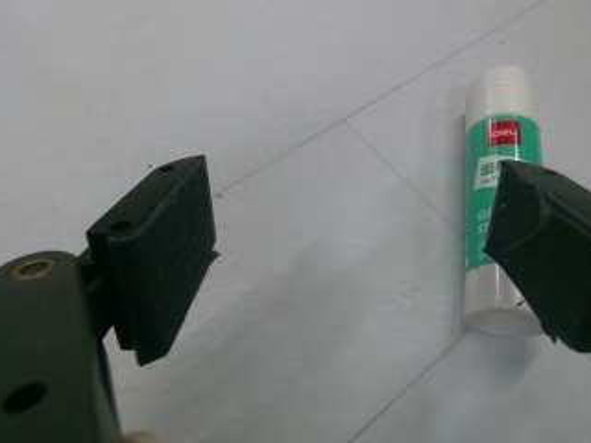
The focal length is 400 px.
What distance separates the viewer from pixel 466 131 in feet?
0.484

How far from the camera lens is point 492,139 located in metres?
0.131

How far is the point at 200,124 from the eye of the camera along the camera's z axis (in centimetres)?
16.9

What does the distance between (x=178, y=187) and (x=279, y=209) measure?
6.1 cm

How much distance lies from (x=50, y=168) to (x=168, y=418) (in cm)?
10.5

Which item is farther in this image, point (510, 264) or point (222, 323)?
point (222, 323)

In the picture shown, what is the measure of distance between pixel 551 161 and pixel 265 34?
0.142m

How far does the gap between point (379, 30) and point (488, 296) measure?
0.144m

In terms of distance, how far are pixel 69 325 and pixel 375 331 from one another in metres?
0.089

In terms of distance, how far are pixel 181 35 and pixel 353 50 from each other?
0.272 feet

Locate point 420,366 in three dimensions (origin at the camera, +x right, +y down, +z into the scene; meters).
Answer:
(0.038, 0.044, 0.119)

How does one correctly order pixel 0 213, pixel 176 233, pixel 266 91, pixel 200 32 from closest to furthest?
pixel 176 233, pixel 0 213, pixel 266 91, pixel 200 32

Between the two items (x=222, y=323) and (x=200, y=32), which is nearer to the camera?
(x=222, y=323)

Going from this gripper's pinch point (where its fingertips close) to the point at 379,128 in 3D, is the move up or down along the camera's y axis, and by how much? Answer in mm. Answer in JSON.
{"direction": "up", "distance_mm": 34}

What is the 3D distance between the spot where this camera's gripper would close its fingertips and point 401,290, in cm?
4.3

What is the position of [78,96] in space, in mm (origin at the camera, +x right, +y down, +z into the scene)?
(-93, -54, 179)

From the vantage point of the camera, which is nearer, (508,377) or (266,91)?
(508,377)

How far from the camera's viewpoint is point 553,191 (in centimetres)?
7.8

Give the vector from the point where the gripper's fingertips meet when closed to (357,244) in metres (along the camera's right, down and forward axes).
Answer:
(0.009, 0.013, 0.033)

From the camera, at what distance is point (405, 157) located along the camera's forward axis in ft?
0.516

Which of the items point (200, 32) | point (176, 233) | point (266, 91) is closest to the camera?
point (176, 233)

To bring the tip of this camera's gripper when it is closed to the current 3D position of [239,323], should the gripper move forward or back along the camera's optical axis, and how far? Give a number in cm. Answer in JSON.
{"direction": "forward", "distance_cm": 2.1}

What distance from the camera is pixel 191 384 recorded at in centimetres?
12.0

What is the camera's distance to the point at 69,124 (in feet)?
0.561

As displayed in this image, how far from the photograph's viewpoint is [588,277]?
0.217 feet

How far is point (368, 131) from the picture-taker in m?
0.164

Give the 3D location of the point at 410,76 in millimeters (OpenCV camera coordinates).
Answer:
(53, -66, 179)
